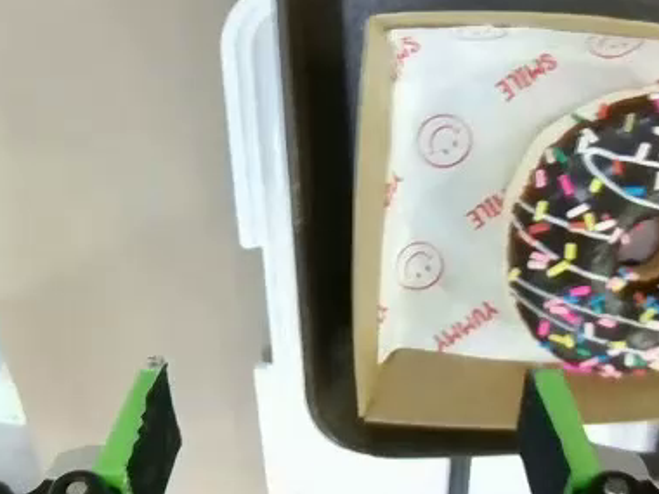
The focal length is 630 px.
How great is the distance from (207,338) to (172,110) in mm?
187

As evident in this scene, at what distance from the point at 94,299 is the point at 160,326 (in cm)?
6.1

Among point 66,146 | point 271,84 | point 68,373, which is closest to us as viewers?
point 271,84

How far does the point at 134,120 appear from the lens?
0.437 metres

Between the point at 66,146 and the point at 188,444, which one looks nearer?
the point at 66,146

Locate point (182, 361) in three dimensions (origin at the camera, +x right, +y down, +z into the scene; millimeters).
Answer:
(-122, 97, 513)

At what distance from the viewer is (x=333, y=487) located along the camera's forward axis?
0.540 m

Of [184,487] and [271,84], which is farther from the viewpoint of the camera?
[184,487]

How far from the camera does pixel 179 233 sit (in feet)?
1.534

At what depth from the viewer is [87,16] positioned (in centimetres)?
40.9

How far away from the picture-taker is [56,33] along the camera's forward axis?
0.416 metres

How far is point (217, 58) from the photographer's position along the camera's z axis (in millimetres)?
413

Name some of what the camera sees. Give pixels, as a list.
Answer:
- sprinkled donut (640, 234)

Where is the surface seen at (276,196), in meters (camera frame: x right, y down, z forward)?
(-0.037, -0.035, 0.438)

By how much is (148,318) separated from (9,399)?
15.42 inches

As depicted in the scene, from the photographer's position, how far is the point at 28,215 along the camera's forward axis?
0.477m

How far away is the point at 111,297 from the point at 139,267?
4.1 centimetres

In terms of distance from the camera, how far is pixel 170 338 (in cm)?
50.6
